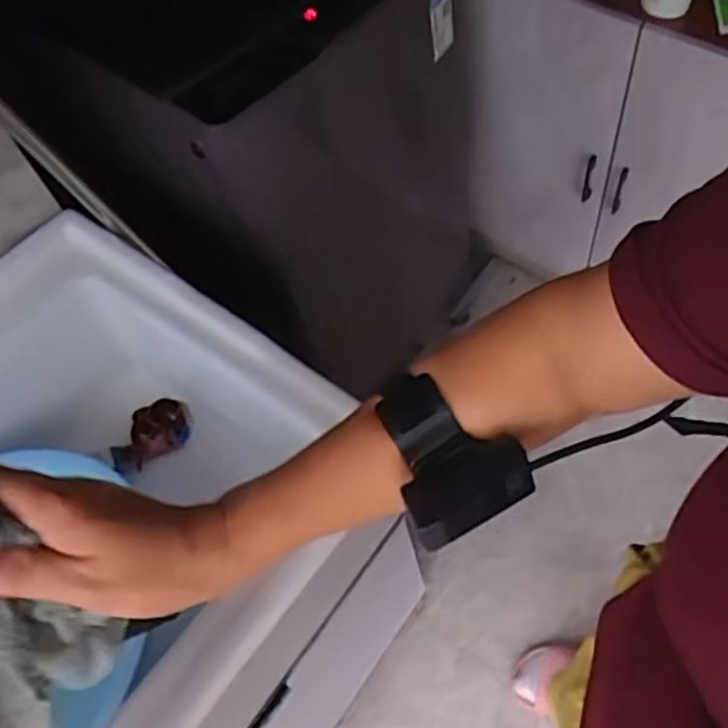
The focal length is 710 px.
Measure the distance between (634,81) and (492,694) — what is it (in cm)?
108.8

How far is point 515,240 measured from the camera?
156.9 centimetres

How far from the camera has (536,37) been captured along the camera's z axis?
1059 millimetres

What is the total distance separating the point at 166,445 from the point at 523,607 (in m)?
0.747

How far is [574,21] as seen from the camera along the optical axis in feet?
3.292

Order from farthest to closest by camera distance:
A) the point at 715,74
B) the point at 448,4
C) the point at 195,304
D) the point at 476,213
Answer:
the point at 476,213, the point at 715,74, the point at 448,4, the point at 195,304

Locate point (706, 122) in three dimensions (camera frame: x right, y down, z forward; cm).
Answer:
(61.4, -43.0, 116.7)

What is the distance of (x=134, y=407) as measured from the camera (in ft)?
3.156

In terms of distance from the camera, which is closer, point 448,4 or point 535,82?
point 448,4

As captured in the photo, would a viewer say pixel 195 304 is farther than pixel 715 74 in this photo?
No

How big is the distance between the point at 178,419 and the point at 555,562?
30.18 inches

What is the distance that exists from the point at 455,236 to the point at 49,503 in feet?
4.382

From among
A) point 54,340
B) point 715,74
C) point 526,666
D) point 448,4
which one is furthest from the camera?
point 526,666

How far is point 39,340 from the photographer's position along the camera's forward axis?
2.904 feet

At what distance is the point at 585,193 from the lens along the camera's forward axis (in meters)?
1.329

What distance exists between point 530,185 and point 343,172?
0.381 metres

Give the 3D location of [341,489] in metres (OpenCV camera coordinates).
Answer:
(-0.010, 0.066, 0.404)

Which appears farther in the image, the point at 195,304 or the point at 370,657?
the point at 370,657

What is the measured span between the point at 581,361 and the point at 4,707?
0.333m

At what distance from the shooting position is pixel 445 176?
1.448 m

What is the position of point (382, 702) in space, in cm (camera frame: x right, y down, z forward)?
(4.3, 57.6, 133.7)

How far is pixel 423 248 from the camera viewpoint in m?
1.612

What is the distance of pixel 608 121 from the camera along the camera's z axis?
1184mm
